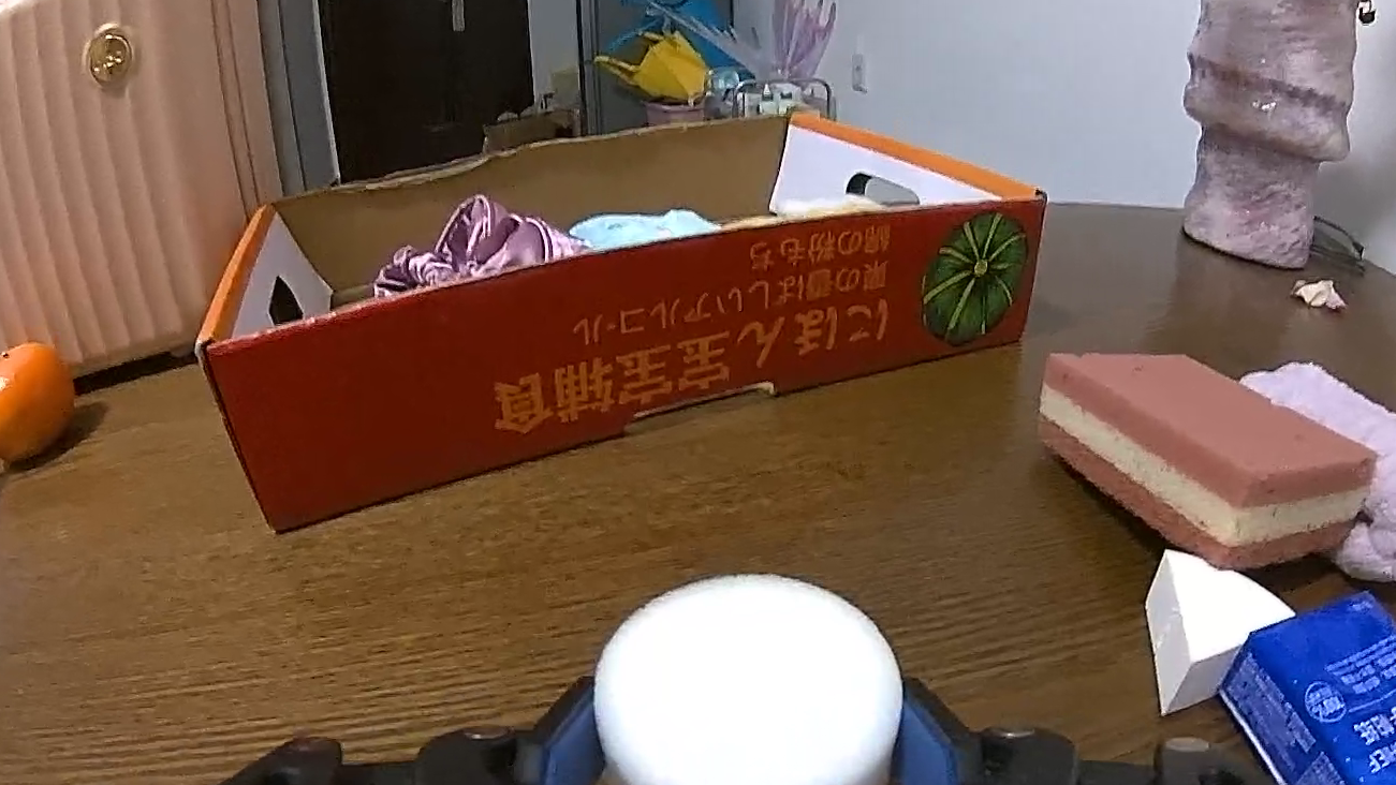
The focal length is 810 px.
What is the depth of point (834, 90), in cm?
181.4
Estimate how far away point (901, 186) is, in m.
0.394
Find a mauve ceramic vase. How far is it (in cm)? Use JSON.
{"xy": [1278, 26], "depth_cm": 38.6}
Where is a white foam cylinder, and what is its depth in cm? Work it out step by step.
Pixel: (747, 699)
Edges: (599, 732), (896, 732)
Size in the image = 896 − 599 = 297 px
Physical size ≈ 4.9 cm
Depth = focal length × physical size ÷ size in the image = 810 × 4.9 ÷ 297 = 13.4 cm
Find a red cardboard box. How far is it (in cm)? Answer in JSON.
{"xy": [329, 380], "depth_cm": 21.7}
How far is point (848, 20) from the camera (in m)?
1.648
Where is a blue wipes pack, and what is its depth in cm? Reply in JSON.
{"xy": [1343, 709], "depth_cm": 14.1}
